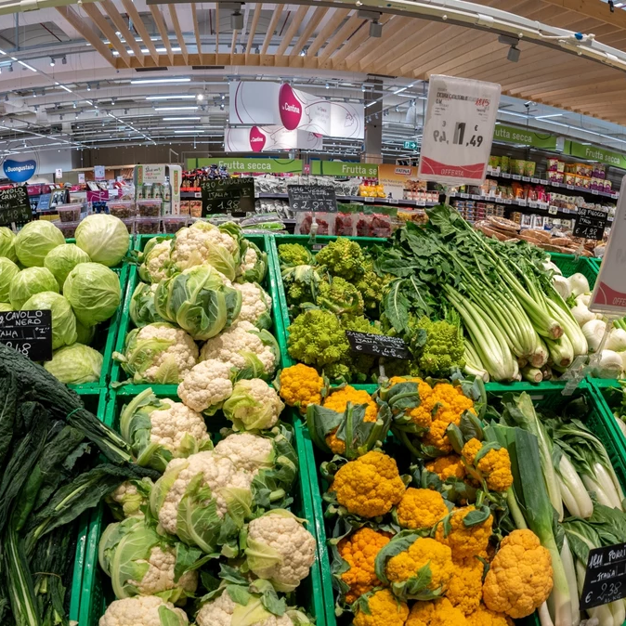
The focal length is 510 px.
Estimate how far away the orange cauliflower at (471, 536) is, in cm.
151.2
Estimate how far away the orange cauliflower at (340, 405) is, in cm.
171.3
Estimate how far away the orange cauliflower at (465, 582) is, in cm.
146.0
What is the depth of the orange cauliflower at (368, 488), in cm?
152.7
